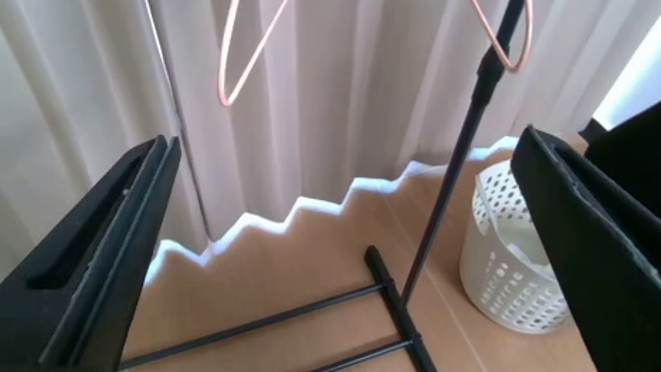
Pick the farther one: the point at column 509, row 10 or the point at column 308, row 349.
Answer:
The point at column 308, row 349
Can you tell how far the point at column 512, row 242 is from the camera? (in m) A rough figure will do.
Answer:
Approx. 1.4 m
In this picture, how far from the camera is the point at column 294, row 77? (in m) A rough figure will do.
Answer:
Approx. 1.1 m
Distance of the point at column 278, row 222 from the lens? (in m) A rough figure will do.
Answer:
Approx. 1.4 m
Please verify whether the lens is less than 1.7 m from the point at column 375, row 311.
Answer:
Yes
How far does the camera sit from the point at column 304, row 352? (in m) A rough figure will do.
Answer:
Approx. 1.2 m
